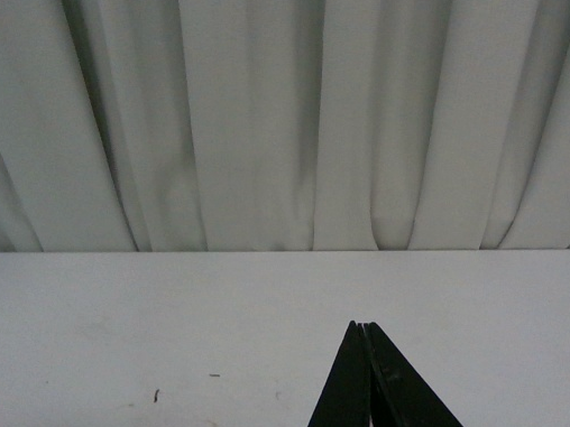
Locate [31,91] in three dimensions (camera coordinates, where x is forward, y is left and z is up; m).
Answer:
(0.484, 0.264, 0.128)

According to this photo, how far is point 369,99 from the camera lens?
0.461 m

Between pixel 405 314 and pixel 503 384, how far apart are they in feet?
0.403

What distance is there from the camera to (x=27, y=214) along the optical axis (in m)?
0.585

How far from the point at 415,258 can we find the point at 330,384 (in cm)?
53.0

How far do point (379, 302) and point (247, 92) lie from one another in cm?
27.2

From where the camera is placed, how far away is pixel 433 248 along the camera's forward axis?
1.920ft

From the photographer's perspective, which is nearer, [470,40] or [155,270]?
[470,40]

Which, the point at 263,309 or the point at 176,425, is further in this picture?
the point at 263,309

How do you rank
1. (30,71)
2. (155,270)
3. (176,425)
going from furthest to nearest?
1. (155,270)
2. (30,71)
3. (176,425)

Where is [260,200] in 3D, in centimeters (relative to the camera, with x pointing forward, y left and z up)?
(54.9, 2.9, 1.6)

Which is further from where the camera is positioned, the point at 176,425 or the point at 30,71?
the point at 30,71

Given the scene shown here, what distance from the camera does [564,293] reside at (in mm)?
502

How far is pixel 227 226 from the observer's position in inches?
22.76

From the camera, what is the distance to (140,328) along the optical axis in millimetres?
482

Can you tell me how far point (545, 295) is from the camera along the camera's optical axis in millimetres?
499

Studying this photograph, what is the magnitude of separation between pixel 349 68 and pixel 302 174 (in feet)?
0.459

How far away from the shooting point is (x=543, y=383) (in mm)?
389

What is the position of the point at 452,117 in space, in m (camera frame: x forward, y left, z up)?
(0.459, -0.174, 0.100)

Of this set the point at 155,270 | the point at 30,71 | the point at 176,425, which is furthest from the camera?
the point at 155,270

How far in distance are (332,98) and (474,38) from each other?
0.472ft

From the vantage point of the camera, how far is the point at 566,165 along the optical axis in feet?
1.594

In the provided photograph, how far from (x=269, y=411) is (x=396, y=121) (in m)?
0.325
